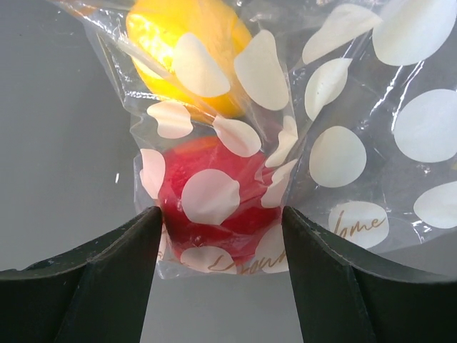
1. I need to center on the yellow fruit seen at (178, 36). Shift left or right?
left
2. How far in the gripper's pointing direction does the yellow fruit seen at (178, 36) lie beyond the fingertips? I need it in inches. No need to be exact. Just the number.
2
